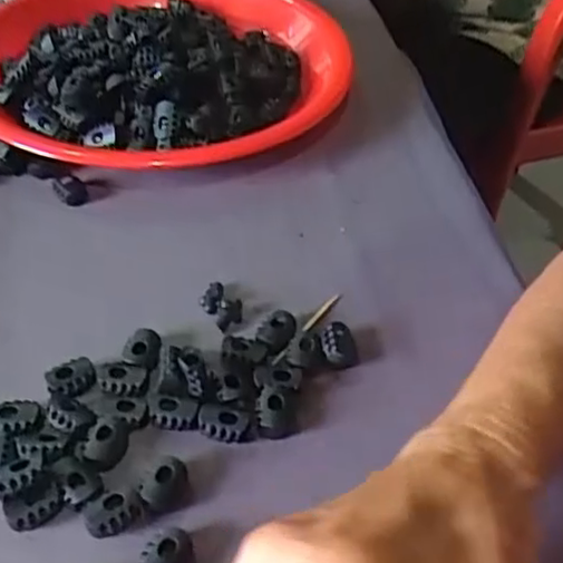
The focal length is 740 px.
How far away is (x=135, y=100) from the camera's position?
43.4 centimetres

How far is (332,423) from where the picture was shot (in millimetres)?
323

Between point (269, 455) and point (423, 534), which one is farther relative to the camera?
point (269, 455)

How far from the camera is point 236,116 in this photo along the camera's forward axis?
0.449 metres

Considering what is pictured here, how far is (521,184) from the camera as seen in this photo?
107.2 cm

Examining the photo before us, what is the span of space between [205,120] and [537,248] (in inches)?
32.03

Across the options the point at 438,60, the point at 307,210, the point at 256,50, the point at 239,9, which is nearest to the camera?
the point at 307,210

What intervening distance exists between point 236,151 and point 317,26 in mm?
146

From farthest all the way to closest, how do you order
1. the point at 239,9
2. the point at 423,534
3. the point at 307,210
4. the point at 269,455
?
the point at 239,9
the point at 307,210
the point at 269,455
the point at 423,534

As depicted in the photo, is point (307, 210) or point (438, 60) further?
point (438, 60)

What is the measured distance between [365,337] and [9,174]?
0.744 ft

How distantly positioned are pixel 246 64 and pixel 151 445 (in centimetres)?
28.6

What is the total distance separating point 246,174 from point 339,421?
0.544ft

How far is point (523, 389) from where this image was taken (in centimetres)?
24.6

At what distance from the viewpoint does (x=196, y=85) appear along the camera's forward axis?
449 millimetres

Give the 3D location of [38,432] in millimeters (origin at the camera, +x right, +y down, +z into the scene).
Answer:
(-102, 63, 303)

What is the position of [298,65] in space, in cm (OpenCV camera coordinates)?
(1.1, -14.6, 51.3)

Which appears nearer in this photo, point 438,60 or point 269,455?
point 269,455

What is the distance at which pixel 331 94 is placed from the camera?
47.5cm

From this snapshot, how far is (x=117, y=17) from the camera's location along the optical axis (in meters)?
0.496

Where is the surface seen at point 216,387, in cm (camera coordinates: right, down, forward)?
(-2.8, 4.7, 32.4)

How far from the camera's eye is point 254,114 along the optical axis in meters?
0.459

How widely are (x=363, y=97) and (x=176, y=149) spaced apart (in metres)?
0.133
